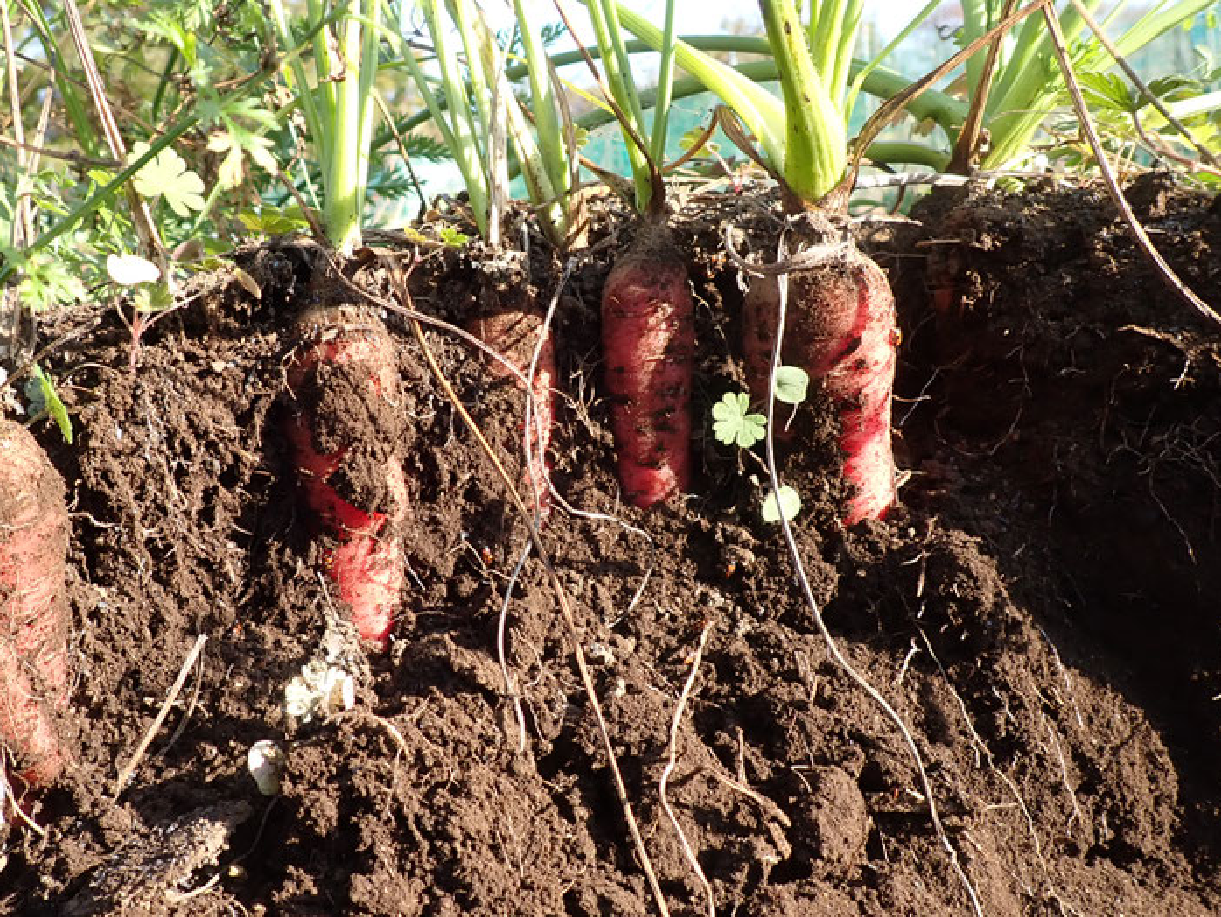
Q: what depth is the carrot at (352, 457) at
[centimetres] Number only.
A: 44.7
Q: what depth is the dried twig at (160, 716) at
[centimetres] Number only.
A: 41.9
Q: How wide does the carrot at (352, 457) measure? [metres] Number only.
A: 0.040
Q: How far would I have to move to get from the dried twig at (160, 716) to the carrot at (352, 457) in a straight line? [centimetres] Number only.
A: 11.5
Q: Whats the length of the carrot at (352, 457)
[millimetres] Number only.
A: 127
